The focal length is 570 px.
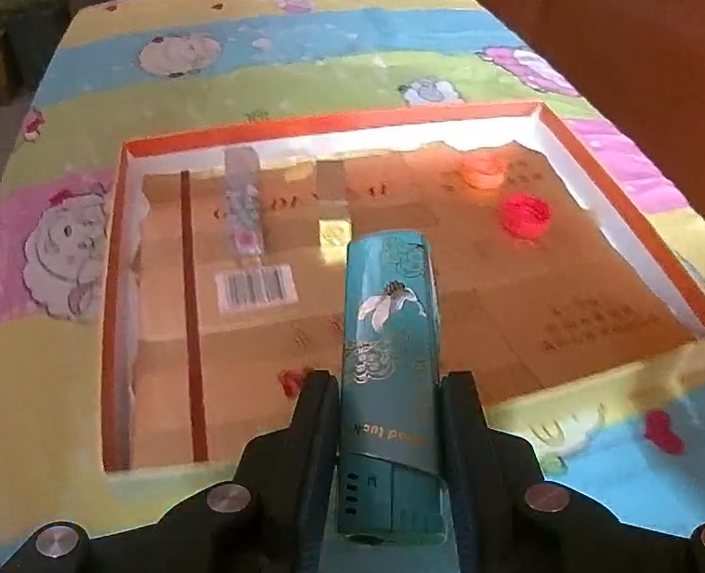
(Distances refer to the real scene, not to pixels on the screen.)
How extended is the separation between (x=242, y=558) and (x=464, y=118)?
36.3 cm

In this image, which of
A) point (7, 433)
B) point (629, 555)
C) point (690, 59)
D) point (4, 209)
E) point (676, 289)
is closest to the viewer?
point (629, 555)

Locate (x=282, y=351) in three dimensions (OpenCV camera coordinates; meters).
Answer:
(-0.033, 0.031, 0.272)

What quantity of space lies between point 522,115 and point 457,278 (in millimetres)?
164

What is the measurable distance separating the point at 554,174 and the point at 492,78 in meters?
0.148

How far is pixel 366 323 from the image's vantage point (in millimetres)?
133

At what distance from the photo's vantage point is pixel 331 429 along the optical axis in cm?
11.2

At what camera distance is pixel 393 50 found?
1.679ft

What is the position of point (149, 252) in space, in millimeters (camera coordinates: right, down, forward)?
(-119, -18, 320)

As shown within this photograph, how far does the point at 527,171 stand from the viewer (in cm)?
38.1

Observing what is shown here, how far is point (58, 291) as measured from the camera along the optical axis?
0.300 m

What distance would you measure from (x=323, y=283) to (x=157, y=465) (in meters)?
0.133

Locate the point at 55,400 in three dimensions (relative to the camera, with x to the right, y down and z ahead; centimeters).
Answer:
(-14.7, 5.8, 25.2)

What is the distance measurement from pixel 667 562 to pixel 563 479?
7.05 inches

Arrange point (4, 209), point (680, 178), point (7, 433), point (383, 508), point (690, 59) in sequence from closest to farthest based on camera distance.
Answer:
point (383, 508)
point (7, 433)
point (4, 209)
point (690, 59)
point (680, 178)

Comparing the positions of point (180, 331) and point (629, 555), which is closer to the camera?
point (629, 555)

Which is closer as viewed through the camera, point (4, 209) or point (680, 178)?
point (4, 209)

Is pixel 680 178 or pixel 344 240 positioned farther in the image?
pixel 680 178

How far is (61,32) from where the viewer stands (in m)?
1.377

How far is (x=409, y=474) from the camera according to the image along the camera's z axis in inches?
4.37

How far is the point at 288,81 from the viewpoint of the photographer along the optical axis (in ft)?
1.526

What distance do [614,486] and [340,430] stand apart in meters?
0.175

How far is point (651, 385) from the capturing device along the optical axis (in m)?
0.262
